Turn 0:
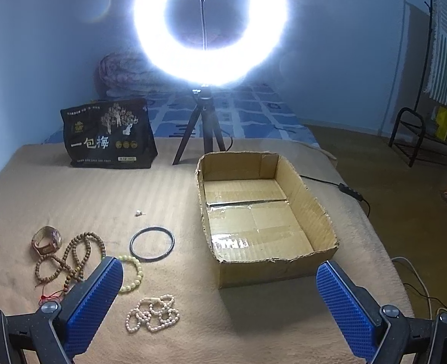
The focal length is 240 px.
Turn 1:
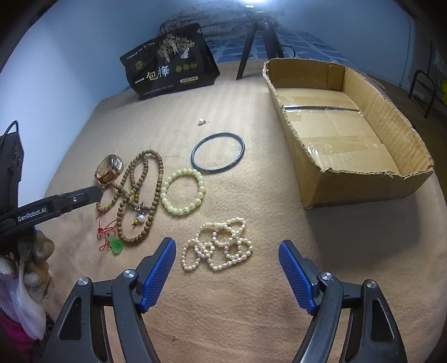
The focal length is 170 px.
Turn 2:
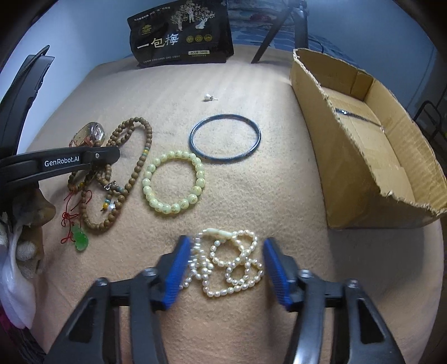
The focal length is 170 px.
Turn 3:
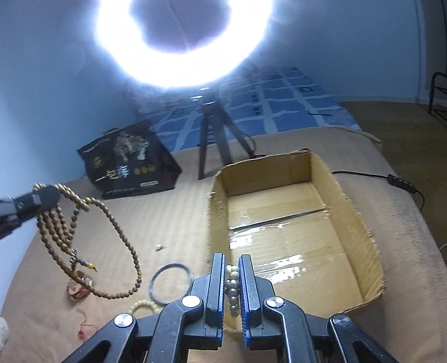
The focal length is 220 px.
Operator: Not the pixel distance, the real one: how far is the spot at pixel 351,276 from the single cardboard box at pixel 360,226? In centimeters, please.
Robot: 6.4 centimetres
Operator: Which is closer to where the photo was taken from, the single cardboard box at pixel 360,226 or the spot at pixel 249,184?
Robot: the single cardboard box at pixel 360,226
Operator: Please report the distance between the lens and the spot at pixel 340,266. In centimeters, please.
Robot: 22.9 centimetres
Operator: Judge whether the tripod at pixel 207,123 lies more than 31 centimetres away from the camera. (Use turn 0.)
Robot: yes
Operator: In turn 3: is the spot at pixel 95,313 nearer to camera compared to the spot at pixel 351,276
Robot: no
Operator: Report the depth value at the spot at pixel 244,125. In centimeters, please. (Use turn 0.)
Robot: 80.5 centimetres
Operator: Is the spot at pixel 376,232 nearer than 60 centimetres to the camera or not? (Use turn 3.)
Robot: yes
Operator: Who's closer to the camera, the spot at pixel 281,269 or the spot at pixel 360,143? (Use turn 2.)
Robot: the spot at pixel 281,269
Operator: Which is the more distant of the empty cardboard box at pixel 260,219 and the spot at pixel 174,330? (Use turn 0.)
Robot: the empty cardboard box at pixel 260,219
